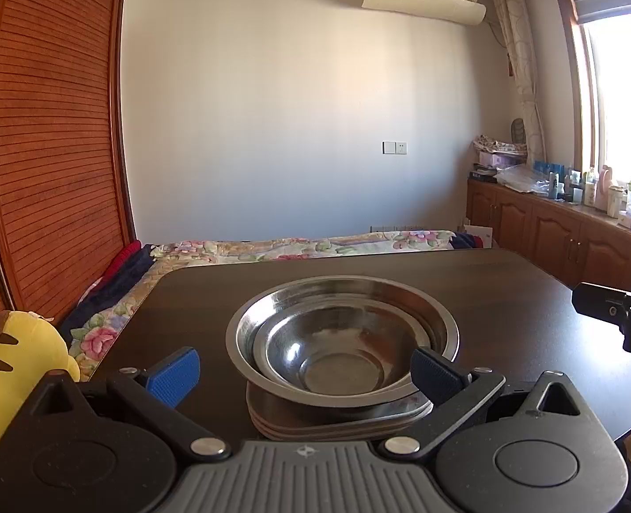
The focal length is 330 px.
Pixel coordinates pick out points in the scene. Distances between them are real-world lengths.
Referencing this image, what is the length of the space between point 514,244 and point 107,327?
1964 mm

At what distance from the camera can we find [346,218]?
7.247 ft

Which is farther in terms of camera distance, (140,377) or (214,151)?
(214,151)

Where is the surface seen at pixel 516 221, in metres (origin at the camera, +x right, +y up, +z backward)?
(1.155, 0.217, -1.635)

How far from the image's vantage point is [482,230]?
6.428ft

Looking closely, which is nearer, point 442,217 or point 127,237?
point 127,237

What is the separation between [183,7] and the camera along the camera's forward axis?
1.658 metres

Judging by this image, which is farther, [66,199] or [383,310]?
[66,199]

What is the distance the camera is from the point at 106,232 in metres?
1.037

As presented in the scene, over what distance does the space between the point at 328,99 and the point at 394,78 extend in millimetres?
476

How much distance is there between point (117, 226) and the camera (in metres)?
1.120

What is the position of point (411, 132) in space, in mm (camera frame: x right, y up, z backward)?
(646, 839, -2047)

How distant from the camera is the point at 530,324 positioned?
0.336 meters

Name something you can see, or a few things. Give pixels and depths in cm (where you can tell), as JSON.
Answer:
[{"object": "yellow plush toy", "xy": [0, 374]}, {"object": "slatted wardrobe", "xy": [39, 144], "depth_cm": 62.8}, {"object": "dark wooden table", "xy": [503, 312], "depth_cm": 36.9}, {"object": "floral quilt", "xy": [296, 246], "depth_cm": 143.4}]

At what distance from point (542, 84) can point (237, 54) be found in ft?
6.554

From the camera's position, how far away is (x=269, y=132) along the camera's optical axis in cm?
200.4

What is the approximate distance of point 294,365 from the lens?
248 millimetres

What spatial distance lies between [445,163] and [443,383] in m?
2.297
